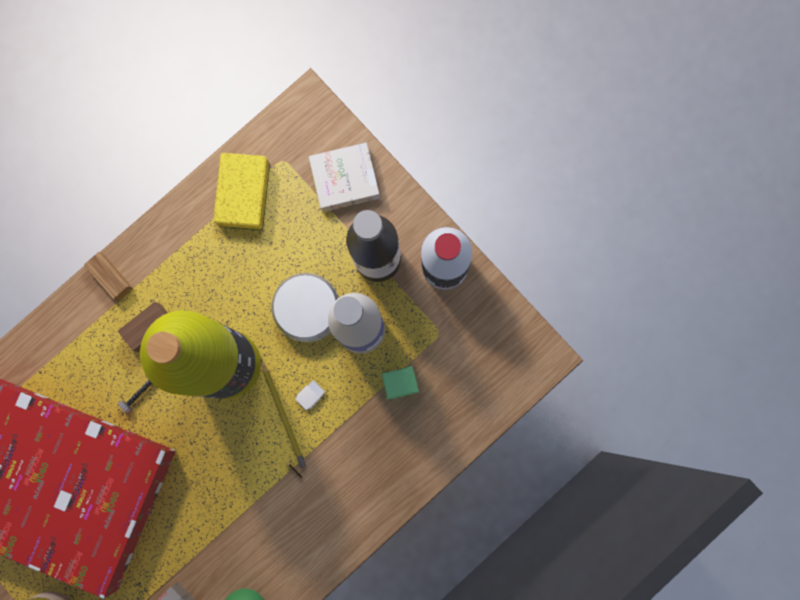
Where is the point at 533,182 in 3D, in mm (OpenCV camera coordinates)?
(264, -232, 1949)

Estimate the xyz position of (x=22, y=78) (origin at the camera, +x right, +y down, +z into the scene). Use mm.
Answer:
(-765, -449, 2000)

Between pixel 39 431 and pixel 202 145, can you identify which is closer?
pixel 39 431

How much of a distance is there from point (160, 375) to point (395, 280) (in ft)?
1.223

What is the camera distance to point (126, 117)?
78.17 inches

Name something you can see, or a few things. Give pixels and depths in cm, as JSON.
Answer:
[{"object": "pencil", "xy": [283, 415], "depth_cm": 124.0}]

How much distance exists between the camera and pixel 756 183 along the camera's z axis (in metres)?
1.938

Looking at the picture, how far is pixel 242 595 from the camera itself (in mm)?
1180

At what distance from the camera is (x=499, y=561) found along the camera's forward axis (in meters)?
1.728

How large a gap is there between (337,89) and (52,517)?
1089mm

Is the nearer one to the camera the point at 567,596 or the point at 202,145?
the point at 567,596

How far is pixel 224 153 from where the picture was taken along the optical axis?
1.258 meters

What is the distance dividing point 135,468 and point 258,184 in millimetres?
381

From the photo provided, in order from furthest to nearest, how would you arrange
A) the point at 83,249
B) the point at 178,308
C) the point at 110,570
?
the point at 83,249
the point at 178,308
the point at 110,570

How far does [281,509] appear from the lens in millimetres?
1235

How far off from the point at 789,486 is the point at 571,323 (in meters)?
0.510

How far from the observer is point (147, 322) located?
1.230 metres

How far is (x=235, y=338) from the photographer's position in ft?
3.659
